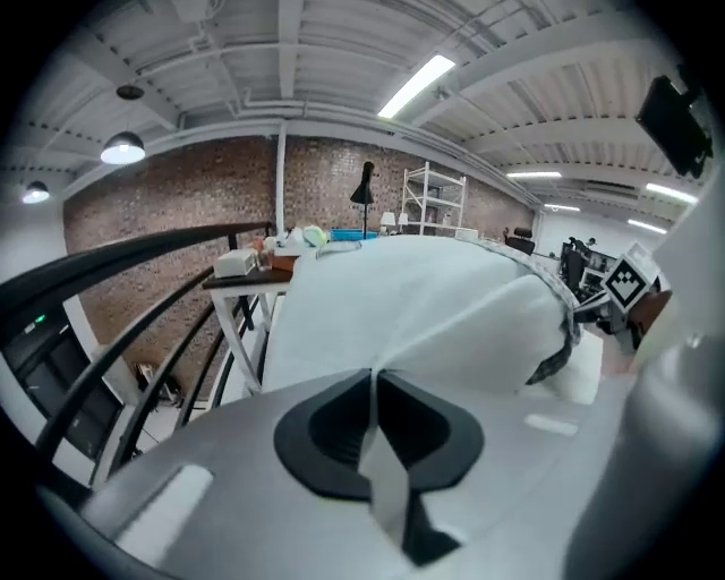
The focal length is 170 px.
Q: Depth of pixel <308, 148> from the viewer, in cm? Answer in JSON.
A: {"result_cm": 219}
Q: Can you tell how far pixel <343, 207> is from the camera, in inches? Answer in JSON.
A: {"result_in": 107}
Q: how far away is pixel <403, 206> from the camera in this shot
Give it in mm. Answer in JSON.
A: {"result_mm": 2969}
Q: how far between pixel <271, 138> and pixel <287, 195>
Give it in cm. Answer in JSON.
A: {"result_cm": 97}
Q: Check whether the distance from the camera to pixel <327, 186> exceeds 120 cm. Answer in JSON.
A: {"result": true}
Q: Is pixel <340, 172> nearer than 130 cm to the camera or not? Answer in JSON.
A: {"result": false}
